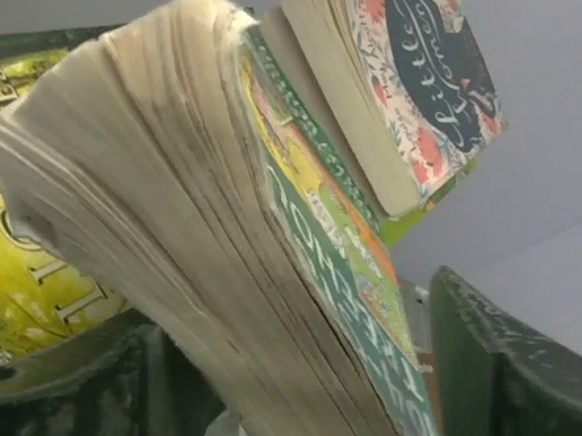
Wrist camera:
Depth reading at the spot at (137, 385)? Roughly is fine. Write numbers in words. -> Eighty-eight millimetres
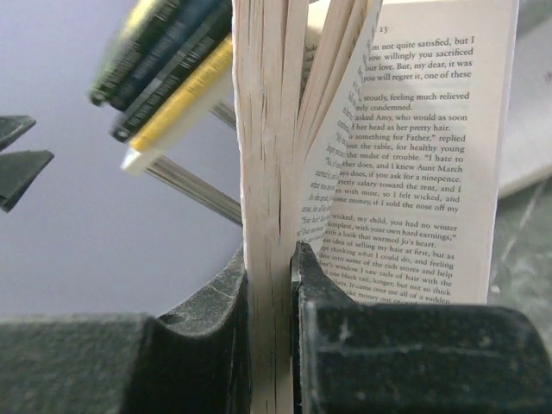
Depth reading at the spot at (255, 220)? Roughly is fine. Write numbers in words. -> One hundred twelve millimetres
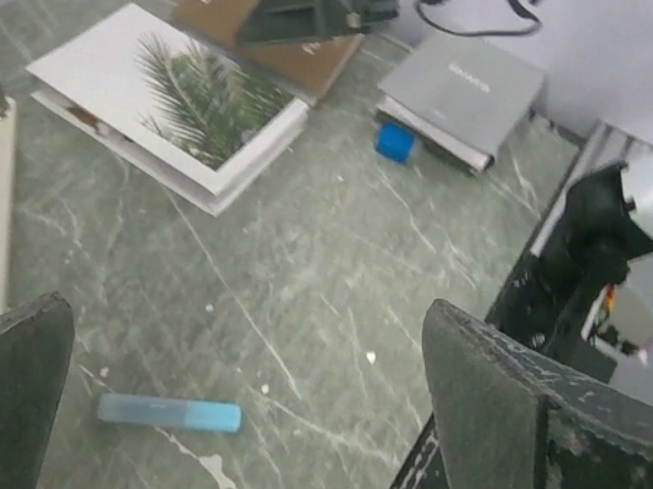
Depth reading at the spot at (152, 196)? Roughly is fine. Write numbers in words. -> Six hundred forty-eight millimetres
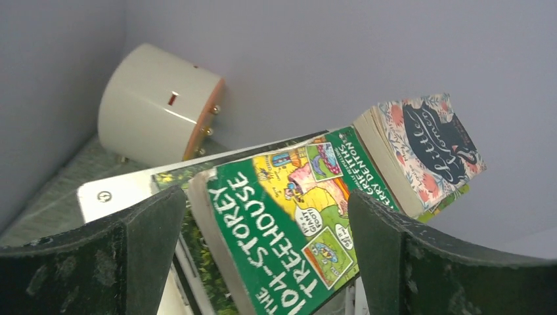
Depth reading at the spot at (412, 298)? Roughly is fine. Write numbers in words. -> Seventy-nine millimetres
